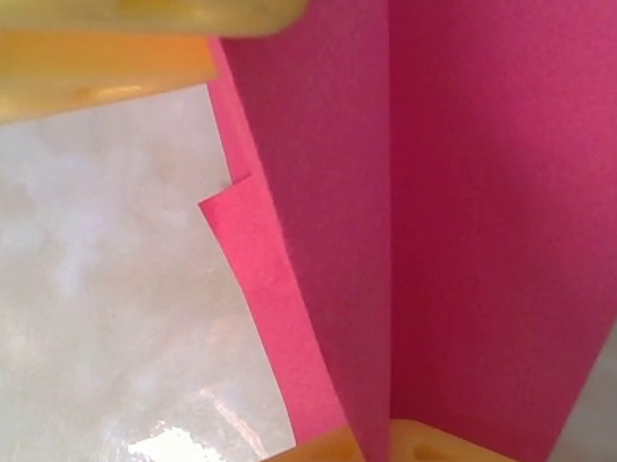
closest between pixel x=157, y=185 and pixel x=556, y=242	Pixel x=556, y=242.
closest between pixel x=92, y=350 and pixel x=432, y=53	Pixel x=432, y=53.
closest between pixel x=157, y=296 and pixel x=461, y=282	Pixel x=461, y=282.
depth reading for pixel x=412, y=231	10 centimetres.
pixel x=412, y=231 → pixel x=157, y=296 length	5 centimetres.
point-to-point distance pixel x=556, y=242–pixel x=157, y=185	7 centimetres.
